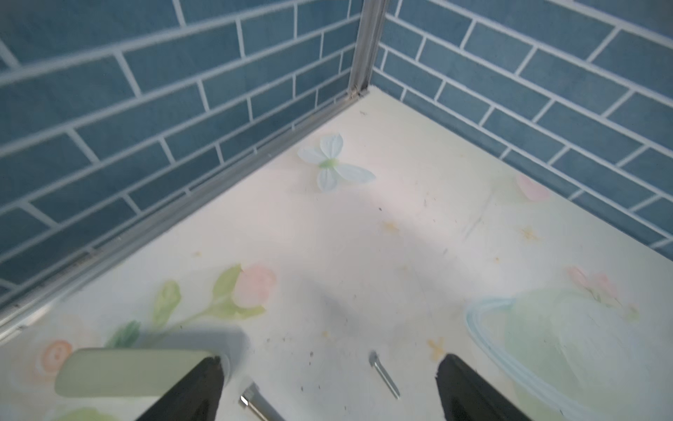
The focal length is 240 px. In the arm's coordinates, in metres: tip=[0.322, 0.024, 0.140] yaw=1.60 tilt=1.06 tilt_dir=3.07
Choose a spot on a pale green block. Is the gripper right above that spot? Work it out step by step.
Pale green block: at (135, 372)
Where the gripper would land: (303, 376)
Gap right in the picture ≈ -0.132 m
Gap up in the picture ≈ 0.003 m
Picture right, in the arm's axes = (cos(yaw), sin(yaw)) = (cos(1.60), sin(1.60)) = (-0.029, 1.000)
Picture up, in the arm's axes = (-sin(yaw), cos(yaw)) = (-1.000, -0.029)
Move = gap right · picture right + gap up · picture up = -0.132 · (-0.029, 1.000) + 0.003 · (-1.000, -0.029) = (0.001, -0.132) m
Target = tip + move = (0.322, 0.024) + (0.001, -0.132) = (0.323, -0.108) m
Length of the move = √(0.001² + (-0.132)²) = 0.132 m
Lined up (within 0.02 m)? 0.132 ≥ 0.02, so no
